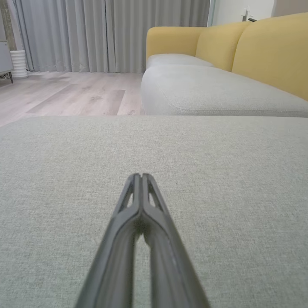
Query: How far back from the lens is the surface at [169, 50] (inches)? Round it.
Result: 106 inches
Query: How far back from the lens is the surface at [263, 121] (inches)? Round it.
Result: 17 inches
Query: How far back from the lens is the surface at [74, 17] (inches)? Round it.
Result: 125 inches
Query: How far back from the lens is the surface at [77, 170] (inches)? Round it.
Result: 10 inches
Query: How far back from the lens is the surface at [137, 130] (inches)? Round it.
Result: 15 inches
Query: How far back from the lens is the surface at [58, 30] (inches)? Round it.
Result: 127 inches
